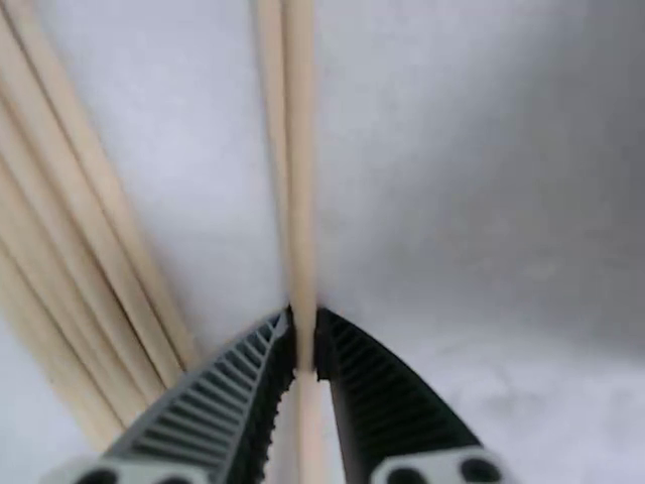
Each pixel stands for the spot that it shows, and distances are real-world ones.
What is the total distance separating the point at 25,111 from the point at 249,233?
0.06 m

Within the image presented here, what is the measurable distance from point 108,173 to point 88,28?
0.03 meters

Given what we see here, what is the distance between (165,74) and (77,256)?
5.1 cm

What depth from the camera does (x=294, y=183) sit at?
0.11 meters

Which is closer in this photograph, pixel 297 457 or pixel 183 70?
pixel 183 70

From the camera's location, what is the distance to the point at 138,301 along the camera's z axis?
0.12m

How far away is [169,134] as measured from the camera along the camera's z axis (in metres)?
0.11

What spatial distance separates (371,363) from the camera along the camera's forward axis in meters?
0.11

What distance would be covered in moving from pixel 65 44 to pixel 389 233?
85mm

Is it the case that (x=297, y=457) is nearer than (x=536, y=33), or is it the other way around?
(x=536, y=33)

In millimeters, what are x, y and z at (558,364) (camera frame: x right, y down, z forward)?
(72, 37, 135)

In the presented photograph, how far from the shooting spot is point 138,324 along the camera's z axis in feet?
0.41

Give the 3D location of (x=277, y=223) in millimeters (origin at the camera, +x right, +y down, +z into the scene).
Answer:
(-9, -4, 119)

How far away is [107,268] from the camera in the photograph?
4.61 inches

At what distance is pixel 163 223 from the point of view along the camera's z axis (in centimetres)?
11.9

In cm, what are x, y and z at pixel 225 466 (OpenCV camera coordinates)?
(-1.6, 4.0, 8.1)

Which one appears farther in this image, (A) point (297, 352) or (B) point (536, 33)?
(A) point (297, 352)

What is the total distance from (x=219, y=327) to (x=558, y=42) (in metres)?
0.11

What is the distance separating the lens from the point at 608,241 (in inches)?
4.58

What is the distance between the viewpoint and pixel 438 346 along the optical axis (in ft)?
0.44
